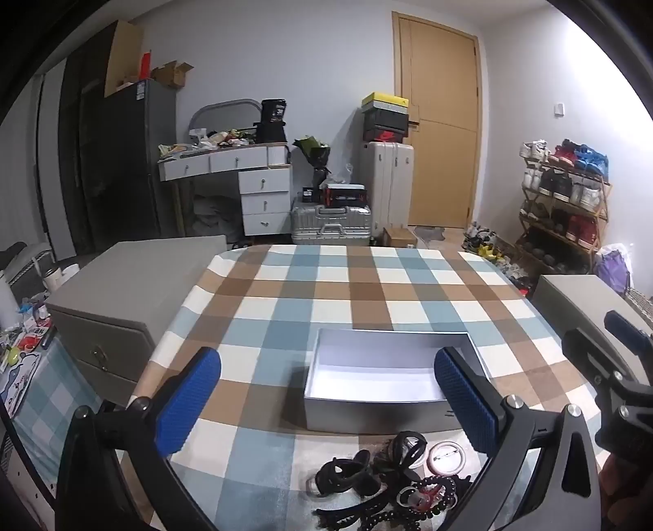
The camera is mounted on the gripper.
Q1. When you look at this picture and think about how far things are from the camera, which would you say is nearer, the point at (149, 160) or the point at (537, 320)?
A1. It's the point at (537, 320).

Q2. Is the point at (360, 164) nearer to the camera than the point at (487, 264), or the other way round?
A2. The nearer one is the point at (487, 264).

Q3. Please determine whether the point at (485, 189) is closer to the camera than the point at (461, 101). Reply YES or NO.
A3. NO.

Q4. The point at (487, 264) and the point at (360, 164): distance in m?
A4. I get 1.53 metres.

